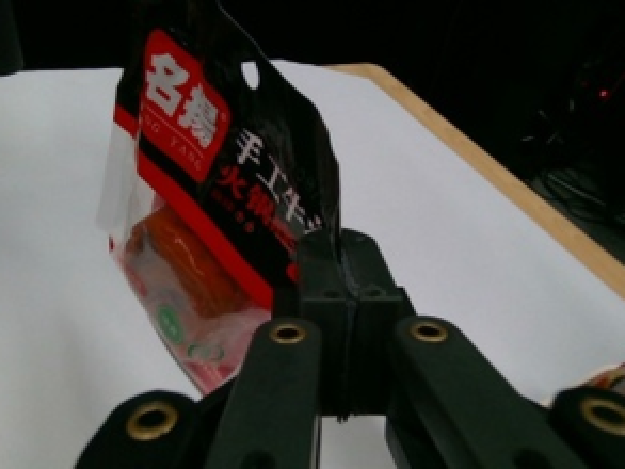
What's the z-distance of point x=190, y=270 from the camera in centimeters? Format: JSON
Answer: {"answer_cm": 14.4}
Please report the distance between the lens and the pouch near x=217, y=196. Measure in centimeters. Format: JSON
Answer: {"answer_cm": 12.0}
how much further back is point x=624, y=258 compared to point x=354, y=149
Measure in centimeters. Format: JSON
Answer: {"answer_cm": 107.5}
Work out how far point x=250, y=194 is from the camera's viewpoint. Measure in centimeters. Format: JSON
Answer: {"answer_cm": 11.2}
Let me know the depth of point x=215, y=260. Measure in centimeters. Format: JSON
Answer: {"answer_cm": 13.3}
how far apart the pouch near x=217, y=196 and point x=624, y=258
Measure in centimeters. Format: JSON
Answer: {"answer_cm": 181.8}
